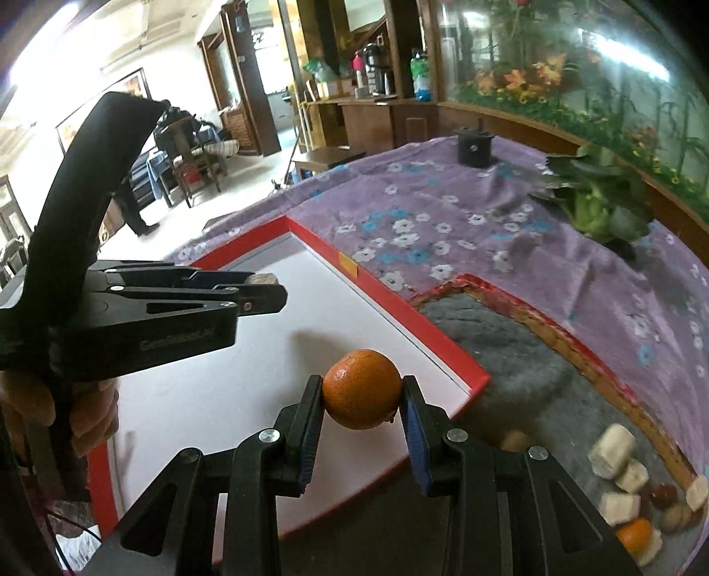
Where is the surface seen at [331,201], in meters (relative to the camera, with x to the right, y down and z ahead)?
(-0.034, -0.151, 0.342)

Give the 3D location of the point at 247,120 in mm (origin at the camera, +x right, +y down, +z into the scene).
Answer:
(-1489, -2636, 2785)

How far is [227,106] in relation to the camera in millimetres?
3055

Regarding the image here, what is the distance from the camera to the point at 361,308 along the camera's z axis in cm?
20.7

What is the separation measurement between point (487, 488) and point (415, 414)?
0.131 feet

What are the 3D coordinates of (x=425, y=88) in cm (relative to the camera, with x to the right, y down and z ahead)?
(35.0, -116.1, 101.2)

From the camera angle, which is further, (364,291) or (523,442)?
(364,291)

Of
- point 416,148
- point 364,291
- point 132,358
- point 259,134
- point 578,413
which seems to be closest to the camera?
point 132,358

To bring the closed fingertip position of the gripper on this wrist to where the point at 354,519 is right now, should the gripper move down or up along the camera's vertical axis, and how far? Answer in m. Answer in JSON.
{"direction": "down", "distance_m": 0.073}

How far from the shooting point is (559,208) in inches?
10.87

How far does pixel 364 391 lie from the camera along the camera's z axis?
3.97 inches

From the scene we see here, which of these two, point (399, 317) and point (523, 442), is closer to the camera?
point (523, 442)

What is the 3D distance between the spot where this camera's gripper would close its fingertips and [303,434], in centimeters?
5.3

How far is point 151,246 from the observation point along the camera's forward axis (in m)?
2.06

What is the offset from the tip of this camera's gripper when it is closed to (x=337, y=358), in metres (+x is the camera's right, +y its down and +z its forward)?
(-0.014, -0.007, 0.050)

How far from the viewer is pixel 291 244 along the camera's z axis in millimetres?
277

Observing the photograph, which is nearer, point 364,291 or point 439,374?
point 439,374

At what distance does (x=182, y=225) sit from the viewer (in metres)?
2.16

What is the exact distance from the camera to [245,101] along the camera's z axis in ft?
8.23

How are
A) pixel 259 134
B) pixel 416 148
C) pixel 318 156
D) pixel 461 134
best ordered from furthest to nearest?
1. pixel 259 134
2. pixel 318 156
3. pixel 416 148
4. pixel 461 134

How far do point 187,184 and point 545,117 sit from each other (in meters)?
3.49

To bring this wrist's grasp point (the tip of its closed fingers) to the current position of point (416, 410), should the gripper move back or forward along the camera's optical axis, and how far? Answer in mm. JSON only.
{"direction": "back", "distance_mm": 38}

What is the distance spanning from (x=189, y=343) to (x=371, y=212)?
27.3cm

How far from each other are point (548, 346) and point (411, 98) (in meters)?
1.57

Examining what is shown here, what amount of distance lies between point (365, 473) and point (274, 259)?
0.21 metres

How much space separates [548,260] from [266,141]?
388.4 centimetres

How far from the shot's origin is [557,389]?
14.0cm
